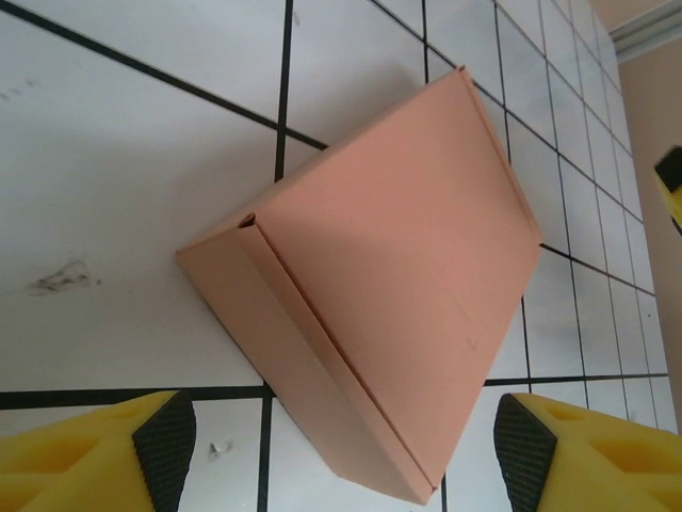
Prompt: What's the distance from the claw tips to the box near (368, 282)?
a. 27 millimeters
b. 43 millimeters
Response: b. 43 millimeters

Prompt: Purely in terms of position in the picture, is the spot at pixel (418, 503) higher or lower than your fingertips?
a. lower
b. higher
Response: a. lower

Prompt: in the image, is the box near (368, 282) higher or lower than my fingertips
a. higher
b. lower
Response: a. higher

